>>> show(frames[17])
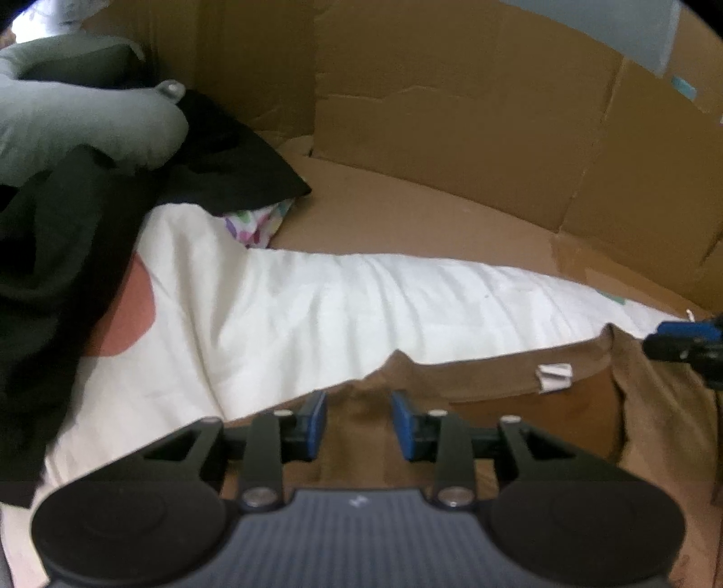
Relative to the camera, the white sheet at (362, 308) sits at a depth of 196 mm.
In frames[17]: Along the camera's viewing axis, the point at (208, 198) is 212 mm out.
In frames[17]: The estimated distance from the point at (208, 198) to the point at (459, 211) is 217 mm.
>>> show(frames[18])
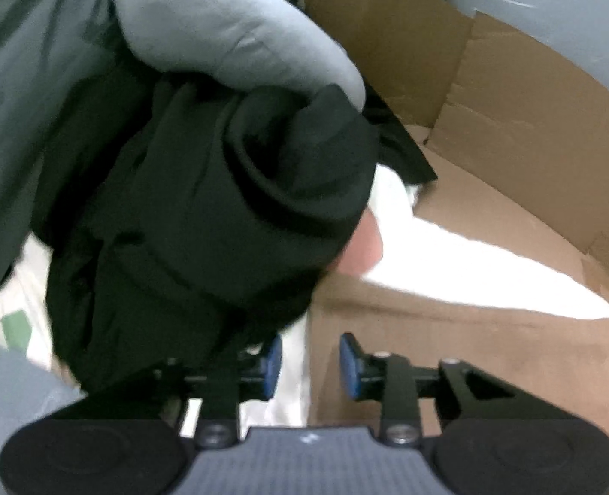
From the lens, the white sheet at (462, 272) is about 264 mm away.
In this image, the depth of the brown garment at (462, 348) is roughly 212 mm.
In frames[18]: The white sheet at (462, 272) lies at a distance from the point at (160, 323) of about 251 mm.
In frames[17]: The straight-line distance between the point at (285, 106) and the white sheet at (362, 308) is 254 mm.
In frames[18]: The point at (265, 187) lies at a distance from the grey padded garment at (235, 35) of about 126 mm.
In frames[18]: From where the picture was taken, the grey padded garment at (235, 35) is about 192 mm away.
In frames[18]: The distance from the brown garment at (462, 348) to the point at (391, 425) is 188 mm.
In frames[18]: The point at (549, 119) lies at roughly 309 mm from the camera.
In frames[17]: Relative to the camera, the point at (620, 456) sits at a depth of 144 mm.
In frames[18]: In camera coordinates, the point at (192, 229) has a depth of 185 mm.
